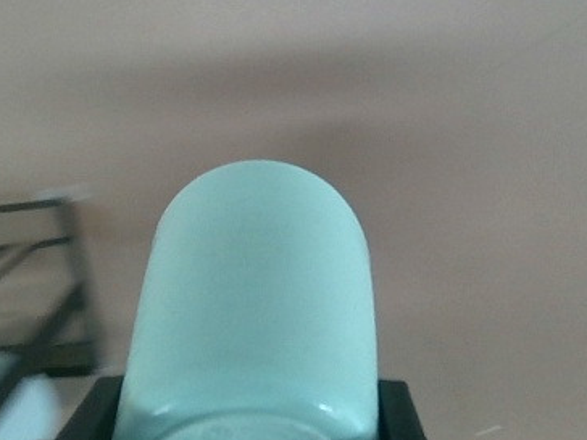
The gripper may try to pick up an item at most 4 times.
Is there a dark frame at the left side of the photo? Yes, there is.
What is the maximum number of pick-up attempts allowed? The gripper is allowed at most 4 attempts.
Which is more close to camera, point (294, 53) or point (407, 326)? point (294, 53)
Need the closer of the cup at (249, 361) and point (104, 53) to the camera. the cup at (249, 361)
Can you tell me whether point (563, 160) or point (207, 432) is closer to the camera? point (207, 432)
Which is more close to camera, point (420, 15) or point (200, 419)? point (200, 419)
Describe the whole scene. A smooth, pale blue-green object with a rounded end, possibly a cup, fills the lower middle of the view between two black gripper parts. Behind it is a plain, blurry, beige-grey surface. A dark frame made of bars stands at the left, with a pale blurry shape below it in the corner.
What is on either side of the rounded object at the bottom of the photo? There is a black gripper jaw on each side of the rounded object.
